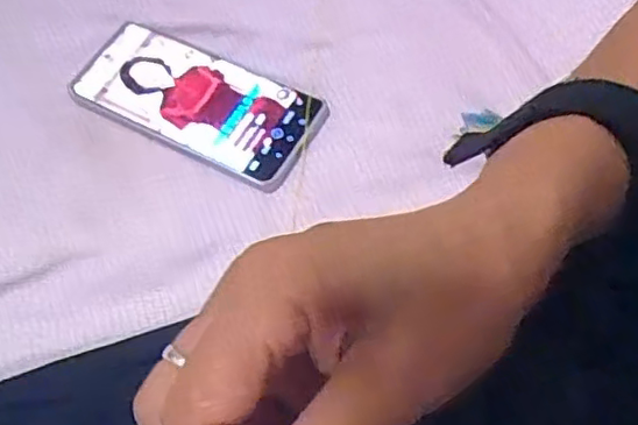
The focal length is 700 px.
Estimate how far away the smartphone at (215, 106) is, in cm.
46.2
